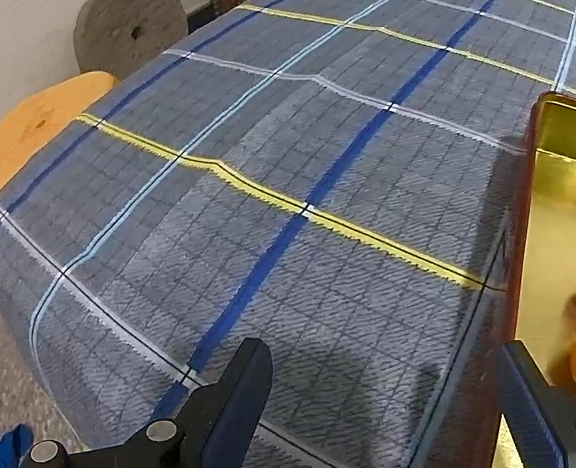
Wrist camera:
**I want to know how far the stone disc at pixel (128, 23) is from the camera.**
Roughly 131.5 centimeters from the viewpoint.

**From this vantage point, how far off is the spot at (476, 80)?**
It's about 29.6 centimeters away.

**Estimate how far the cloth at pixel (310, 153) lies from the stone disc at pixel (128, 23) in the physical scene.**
My estimate is 139.3 centimeters.

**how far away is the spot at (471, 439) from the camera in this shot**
14.7 centimeters or so.

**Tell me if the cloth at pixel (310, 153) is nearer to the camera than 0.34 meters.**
Yes.

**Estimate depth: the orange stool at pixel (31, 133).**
Estimated at 63.7 centimeters.

